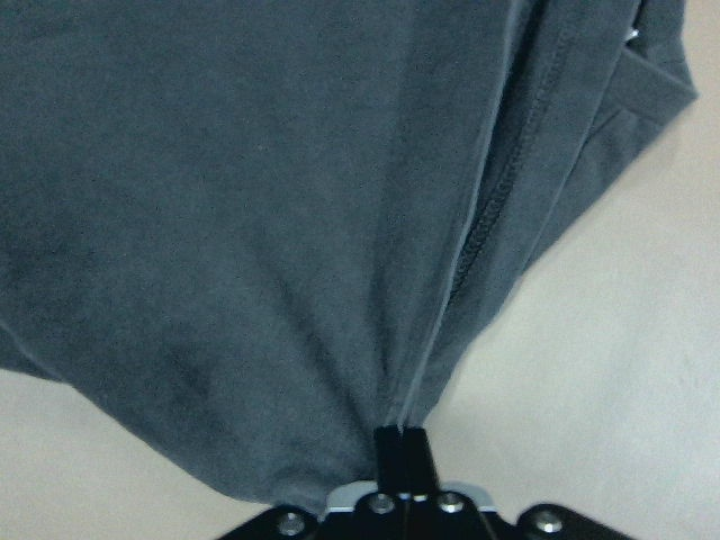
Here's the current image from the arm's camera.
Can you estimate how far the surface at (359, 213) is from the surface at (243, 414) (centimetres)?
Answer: 7.6 centimetres.
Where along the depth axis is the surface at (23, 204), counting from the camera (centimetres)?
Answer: 17.0 centimetres.
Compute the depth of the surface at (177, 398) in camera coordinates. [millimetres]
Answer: 165 millimetres.
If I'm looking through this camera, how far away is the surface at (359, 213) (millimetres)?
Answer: 177 millimetres.
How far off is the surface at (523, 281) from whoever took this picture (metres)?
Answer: 0.188 metres.
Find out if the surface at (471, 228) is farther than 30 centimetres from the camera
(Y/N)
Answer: N.
